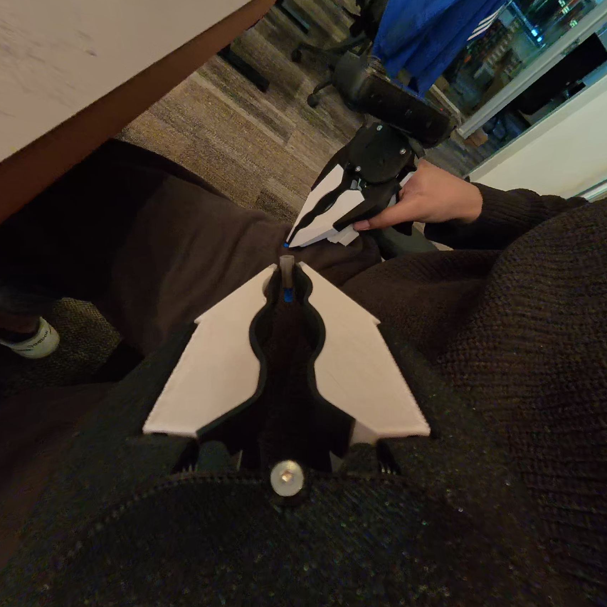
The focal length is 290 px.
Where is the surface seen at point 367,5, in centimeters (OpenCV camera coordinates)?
(30.2, -143.3, 135.3)

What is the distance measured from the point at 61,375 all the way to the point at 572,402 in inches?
34.19

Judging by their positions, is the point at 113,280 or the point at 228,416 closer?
the point at 228,416

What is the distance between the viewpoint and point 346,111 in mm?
1910

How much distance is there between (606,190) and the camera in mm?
2096

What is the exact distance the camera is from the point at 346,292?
278 millimetres

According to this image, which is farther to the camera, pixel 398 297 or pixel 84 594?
pixel 398 297

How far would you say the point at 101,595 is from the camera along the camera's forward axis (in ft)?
0.129

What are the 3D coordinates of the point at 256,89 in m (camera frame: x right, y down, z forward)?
(-0.251, -1.110, 1.446)

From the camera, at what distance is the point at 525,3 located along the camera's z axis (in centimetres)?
383.5

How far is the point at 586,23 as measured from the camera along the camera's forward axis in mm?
2388

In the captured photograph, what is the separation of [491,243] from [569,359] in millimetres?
227

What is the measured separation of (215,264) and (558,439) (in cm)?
27.6

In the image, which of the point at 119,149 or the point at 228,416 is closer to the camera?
the point at 228,416

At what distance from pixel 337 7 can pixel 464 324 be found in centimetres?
368.7

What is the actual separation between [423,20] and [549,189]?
1871 millimetres

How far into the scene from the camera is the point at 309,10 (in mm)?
2241

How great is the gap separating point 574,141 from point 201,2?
114.37 inches

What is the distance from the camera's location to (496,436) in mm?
152

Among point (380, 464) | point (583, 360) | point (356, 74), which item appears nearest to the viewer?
point (380, 464)

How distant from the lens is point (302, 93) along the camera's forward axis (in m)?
1.686

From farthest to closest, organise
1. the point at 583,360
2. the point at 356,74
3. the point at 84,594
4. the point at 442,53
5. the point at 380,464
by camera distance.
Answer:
the point at 442,53
the point at 356,74
the point at 583,360
the point at 380,464
the point at 84,594

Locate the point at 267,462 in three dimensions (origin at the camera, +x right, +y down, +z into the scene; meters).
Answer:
(-0.023, 0.097, 0.176)
